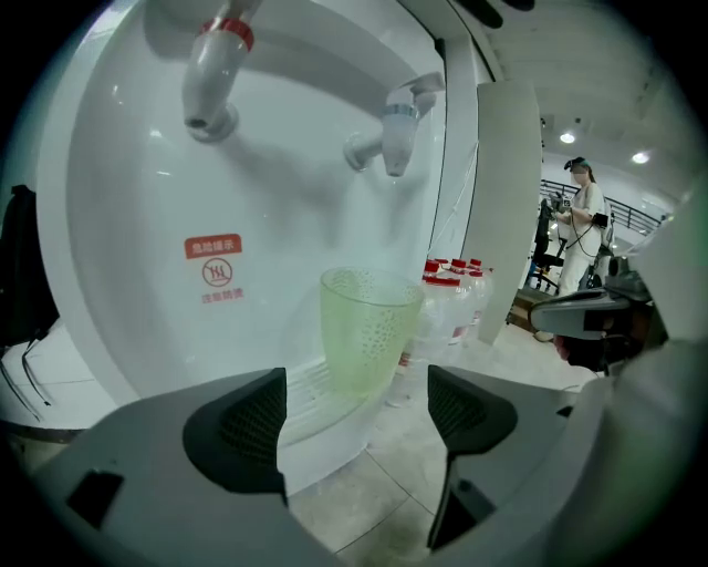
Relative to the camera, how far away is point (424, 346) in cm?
45.3

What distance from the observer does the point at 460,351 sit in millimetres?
859

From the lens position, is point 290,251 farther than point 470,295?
No

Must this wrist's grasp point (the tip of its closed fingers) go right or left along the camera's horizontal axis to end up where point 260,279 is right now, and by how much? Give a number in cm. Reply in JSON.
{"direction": "left", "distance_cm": 7.2}

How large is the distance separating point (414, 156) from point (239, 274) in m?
0.187

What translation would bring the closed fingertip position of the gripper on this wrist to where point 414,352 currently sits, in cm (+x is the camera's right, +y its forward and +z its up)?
(16.5, 34.9, -14.8)

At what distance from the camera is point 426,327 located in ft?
1.446

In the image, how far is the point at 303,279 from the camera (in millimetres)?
125

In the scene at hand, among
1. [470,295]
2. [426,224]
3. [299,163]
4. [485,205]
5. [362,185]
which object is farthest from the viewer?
[485,205]

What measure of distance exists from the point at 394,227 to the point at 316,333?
13.4 cm

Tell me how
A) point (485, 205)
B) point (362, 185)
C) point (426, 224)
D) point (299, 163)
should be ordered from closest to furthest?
point (299, 163), point (362, 185), point (426, 224), point (485, 205)

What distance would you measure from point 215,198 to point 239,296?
0.203 ft

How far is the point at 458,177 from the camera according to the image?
3.013 ft

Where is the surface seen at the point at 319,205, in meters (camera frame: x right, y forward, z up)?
(-0.027, 0.114, 0.058)

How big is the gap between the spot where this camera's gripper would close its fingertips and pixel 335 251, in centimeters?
8.9

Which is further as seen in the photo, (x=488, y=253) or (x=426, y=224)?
(x=488, y=253)

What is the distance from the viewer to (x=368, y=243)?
157mm

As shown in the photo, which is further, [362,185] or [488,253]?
[488,253]

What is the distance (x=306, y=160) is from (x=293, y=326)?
0.126 meters

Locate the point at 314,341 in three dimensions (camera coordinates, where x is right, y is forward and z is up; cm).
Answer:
(-3.9, 15.1, -5.4)

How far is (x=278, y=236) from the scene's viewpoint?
4.06 inches

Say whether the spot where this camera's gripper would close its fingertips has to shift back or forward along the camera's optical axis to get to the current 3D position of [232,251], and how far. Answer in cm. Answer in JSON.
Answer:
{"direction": "back", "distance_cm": 2.3}

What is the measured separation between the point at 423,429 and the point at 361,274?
2.090 feet

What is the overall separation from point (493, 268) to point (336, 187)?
1.162 meters

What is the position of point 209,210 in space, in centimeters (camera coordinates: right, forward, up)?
(-8.2, 7.1, 4.1)

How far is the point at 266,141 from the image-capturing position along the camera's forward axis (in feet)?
0.249

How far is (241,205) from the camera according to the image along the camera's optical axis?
8.2 centimetres
